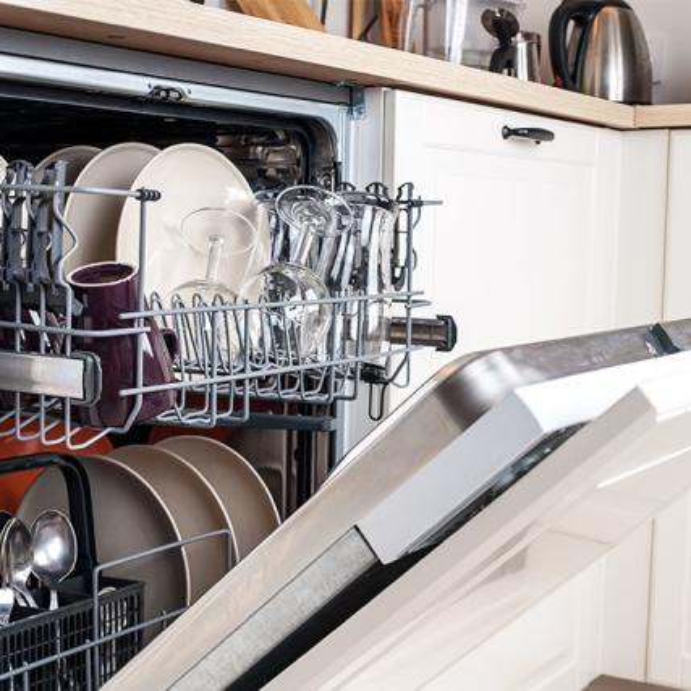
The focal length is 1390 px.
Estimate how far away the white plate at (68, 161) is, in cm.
139.9
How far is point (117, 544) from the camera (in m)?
1.43
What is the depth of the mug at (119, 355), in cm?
100.1
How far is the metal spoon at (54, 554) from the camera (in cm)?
127.6
